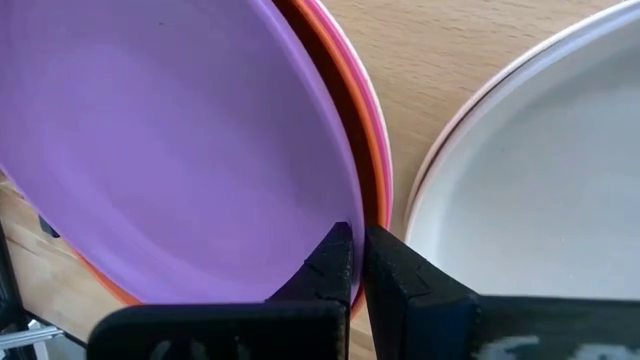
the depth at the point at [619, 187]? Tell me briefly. 4.6 inches or so.
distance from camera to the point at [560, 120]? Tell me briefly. Roughly 4.2 inches.
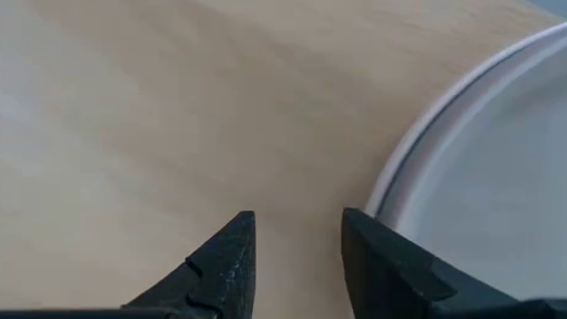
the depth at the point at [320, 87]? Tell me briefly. 5.6 inches or so.
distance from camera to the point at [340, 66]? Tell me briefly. Roughly 5.6 inches.
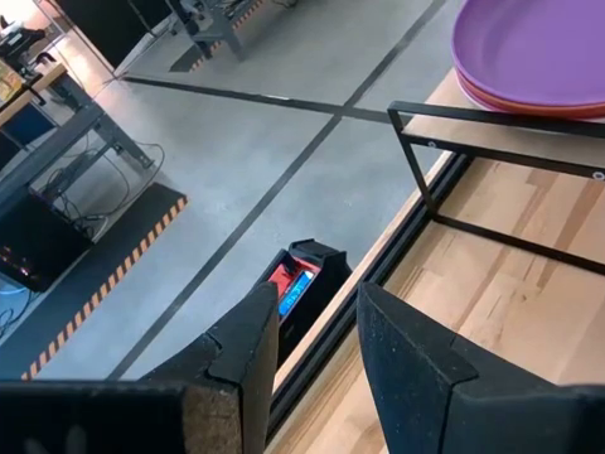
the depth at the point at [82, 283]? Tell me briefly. 97.5 inches or so.
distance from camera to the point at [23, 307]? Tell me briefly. Roughly 103.2 inches.
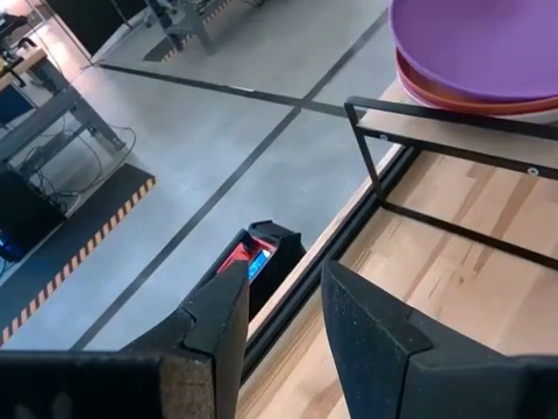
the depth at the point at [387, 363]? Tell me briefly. 2.6 inches or so.
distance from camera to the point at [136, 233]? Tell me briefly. Roughly 86.6 inches.
